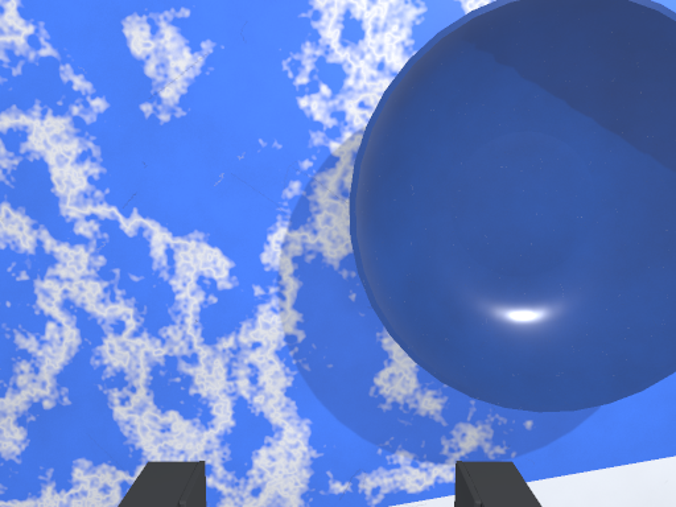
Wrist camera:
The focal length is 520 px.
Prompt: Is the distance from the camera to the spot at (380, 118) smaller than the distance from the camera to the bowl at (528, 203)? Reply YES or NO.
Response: YES

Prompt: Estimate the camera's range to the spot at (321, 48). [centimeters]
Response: 27.9

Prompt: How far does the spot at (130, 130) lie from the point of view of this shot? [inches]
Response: 11.2

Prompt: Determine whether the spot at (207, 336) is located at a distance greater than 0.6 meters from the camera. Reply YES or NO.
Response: NO

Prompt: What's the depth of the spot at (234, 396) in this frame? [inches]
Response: 12.0

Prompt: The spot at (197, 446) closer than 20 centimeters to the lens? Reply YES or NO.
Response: NO

